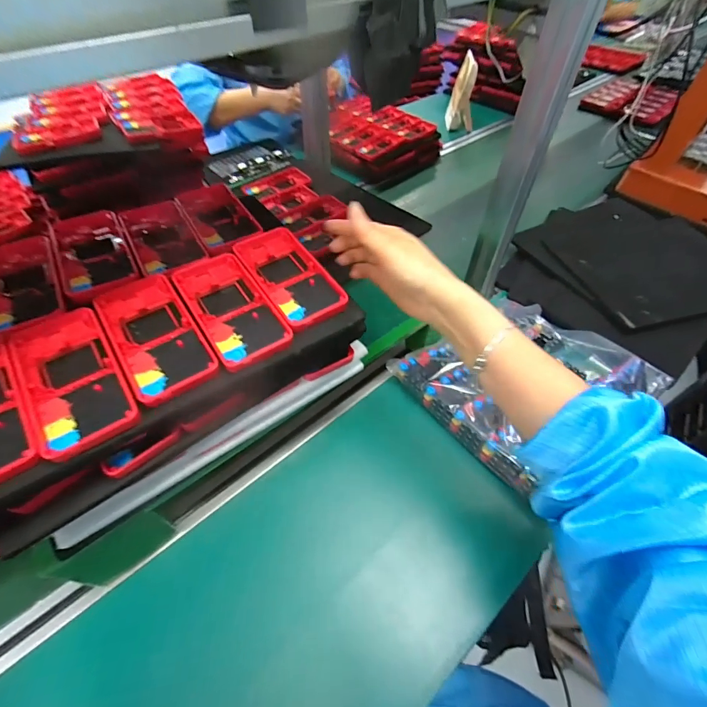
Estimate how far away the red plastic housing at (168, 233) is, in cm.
39.1
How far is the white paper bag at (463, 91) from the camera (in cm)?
117.5
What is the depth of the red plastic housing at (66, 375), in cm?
29.2
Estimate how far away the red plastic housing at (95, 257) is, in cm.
37.9
